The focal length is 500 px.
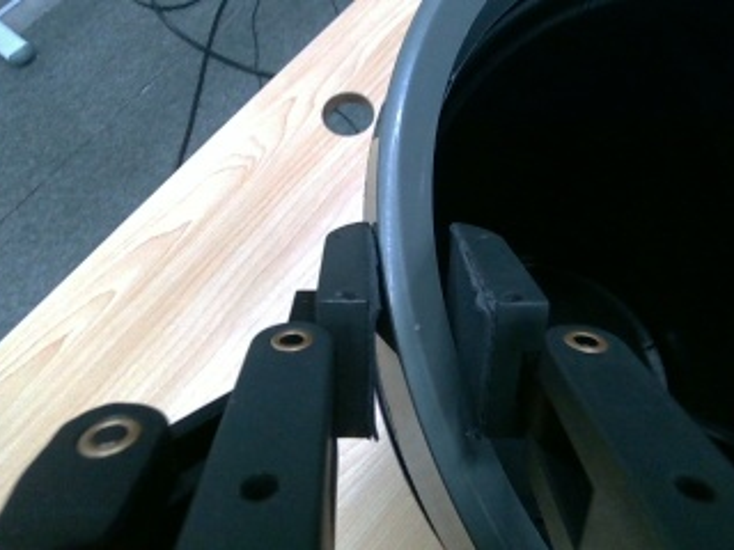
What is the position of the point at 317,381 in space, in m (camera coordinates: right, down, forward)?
(-0.007, 0.014, 0.066)

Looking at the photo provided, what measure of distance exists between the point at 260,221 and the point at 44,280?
914 mm

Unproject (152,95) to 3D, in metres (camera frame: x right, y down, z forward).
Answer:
(-0.541, -0.455, 1.264)

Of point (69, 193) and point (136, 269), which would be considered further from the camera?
point (69, 193)

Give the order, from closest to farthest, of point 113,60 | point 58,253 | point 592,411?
point 592,411 < point 58,253 < point 113,60

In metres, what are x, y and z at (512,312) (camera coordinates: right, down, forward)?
(0.022, 0.006, 0.076)

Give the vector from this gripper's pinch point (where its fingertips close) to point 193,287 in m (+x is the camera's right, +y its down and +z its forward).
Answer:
(-0.157, 0.009, 0.308)

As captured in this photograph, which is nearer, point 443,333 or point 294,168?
point 443,333

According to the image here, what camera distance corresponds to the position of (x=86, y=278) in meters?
0.427

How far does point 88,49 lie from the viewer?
1322 millimetres

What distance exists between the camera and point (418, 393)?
89 mm

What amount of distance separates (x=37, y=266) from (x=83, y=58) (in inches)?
23.00

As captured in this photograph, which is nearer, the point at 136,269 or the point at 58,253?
the point at 136,269

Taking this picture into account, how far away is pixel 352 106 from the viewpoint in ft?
1.586

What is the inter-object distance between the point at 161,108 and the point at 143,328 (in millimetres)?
1012

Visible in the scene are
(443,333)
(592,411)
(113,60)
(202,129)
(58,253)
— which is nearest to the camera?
(592,411)

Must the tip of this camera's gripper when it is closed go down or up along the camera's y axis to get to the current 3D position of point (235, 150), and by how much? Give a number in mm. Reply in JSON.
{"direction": "up", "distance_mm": 117}

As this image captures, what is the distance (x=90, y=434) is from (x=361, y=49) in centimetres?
50.0

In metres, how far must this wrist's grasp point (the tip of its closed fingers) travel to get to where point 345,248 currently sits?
0.023

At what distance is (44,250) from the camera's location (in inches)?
44.55

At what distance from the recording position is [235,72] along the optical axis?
1.281 meters

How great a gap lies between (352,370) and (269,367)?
0.055 feet

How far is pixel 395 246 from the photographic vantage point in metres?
0.095

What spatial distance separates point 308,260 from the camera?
0.424 meters

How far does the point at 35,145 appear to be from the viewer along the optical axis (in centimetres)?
122.7

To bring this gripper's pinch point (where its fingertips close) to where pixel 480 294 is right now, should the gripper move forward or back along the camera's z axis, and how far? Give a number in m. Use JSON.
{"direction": "back", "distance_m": 0.030}

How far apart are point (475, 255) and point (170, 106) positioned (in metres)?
1.335
